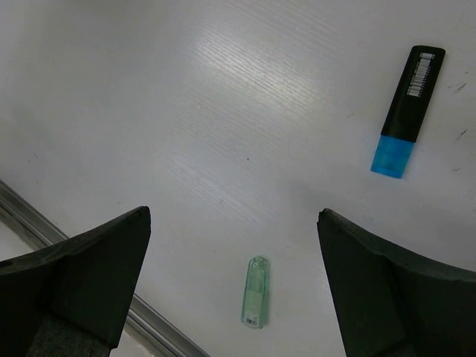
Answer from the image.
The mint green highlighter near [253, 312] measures 2.5 cm across.
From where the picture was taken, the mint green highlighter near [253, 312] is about 32.3 cm away.
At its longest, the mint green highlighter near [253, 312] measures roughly 8.4 cm.
